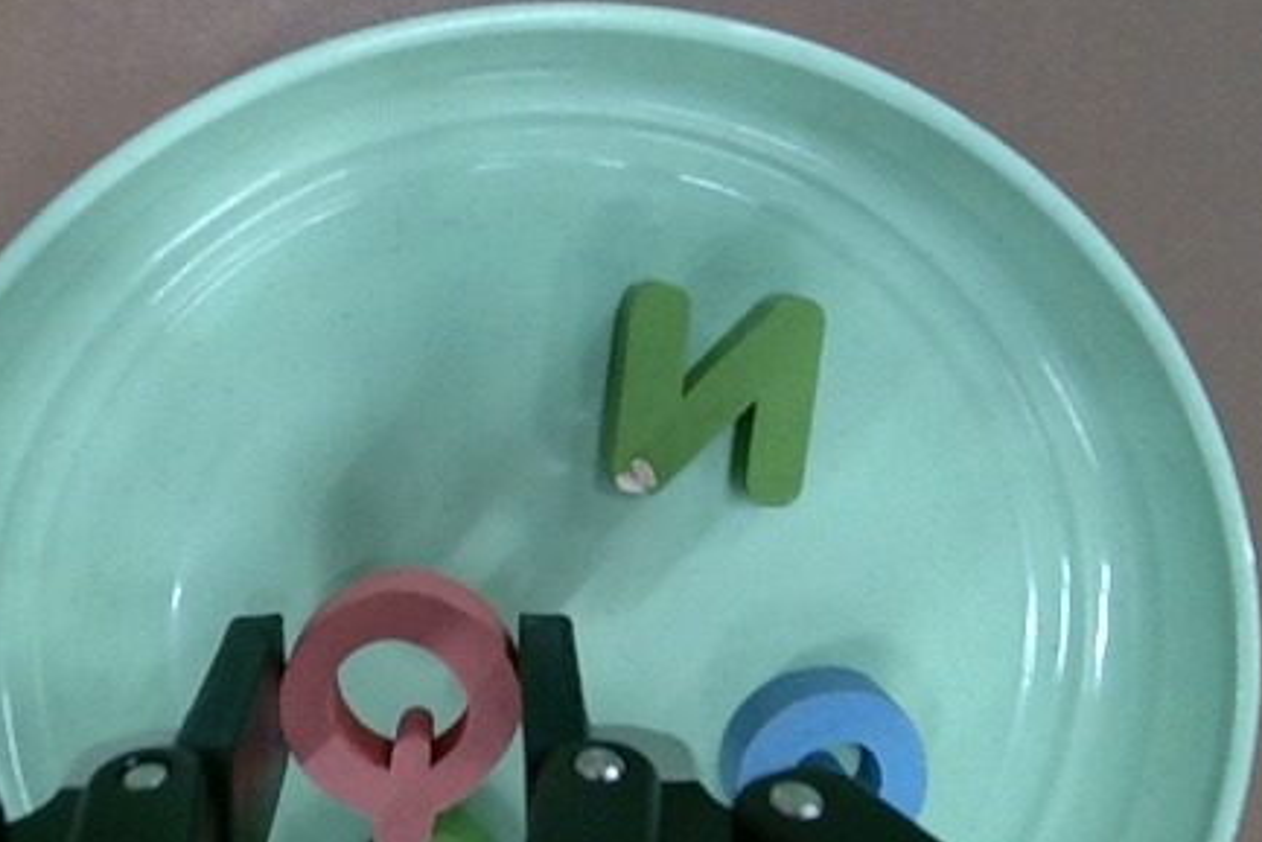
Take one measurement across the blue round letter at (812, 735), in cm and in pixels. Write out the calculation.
Physical size ≈ 3.0 cm
Endpoints: (728, 725), (922, 749)
Apparent size = √((922 − 728)² + (749 − 725)²) = 195 px
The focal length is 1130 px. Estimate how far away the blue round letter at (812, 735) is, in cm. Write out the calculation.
Distance = focal length × physical size ÷ apparent size = 1130 × 3.0 ÷ 195 = 17.4 cm
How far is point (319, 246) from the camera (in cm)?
16.6
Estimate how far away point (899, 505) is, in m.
0.176
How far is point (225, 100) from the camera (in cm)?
13.9
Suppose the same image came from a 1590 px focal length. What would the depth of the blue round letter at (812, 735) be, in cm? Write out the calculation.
Distance = focal length × physical size ÷ apparent size = 1590 × 3.0 ÷ 195 = 24.5 cm
